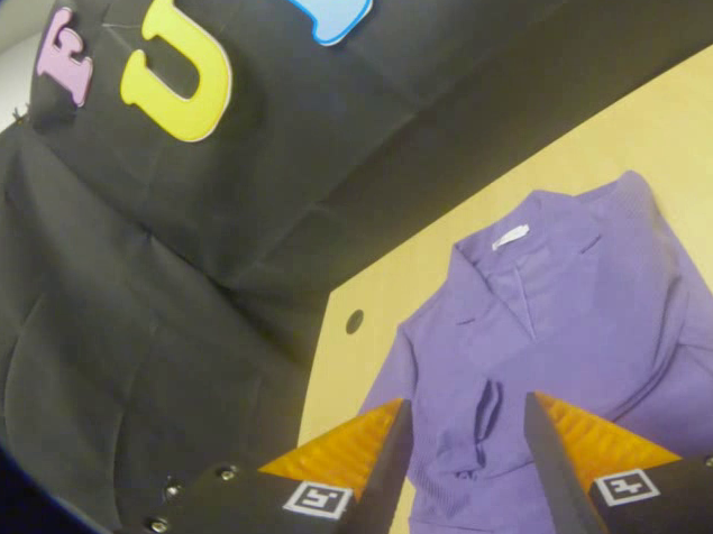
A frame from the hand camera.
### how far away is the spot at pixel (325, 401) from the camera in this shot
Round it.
60 cm

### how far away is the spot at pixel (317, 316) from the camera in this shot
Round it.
101 cm

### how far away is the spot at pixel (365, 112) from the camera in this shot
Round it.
51 cm

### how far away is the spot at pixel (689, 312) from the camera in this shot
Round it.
17 cm

